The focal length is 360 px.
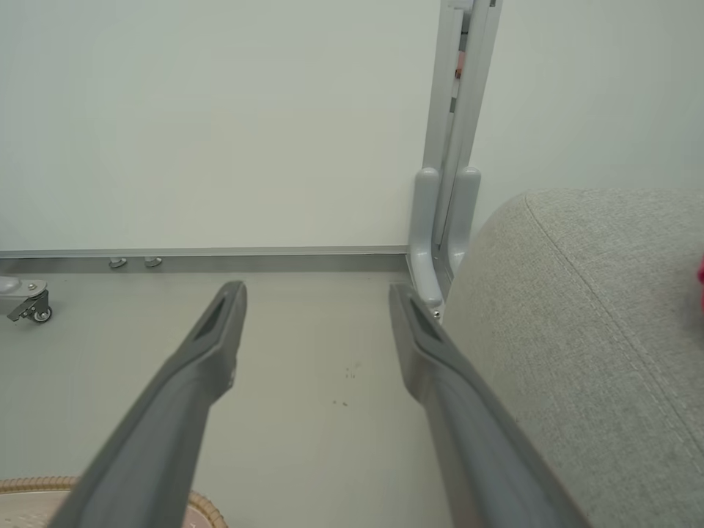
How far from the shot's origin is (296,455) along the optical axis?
0.464 m

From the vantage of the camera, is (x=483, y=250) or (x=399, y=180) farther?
(x=399, y=180)

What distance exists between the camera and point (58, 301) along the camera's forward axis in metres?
0.685

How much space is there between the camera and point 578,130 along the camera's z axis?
593 mm

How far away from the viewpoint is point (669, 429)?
0.574 ft

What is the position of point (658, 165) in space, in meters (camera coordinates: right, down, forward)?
(0.494, -0.160, 0.629)

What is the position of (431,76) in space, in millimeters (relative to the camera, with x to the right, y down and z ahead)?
(116, -275, 543)

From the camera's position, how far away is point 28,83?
1.650 feet

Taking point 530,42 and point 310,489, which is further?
point 530,42

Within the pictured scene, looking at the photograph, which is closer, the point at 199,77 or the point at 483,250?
the point at 483,250

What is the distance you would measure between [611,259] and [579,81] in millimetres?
426

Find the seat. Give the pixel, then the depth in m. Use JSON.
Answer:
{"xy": [569, 329], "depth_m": 0.240}

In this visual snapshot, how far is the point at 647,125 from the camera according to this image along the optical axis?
590mm

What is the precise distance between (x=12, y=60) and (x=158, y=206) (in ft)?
1.033

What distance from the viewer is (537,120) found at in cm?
58.3

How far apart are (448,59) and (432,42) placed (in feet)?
0.114

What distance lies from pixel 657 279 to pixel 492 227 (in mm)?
152

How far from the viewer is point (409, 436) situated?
0.490 meters
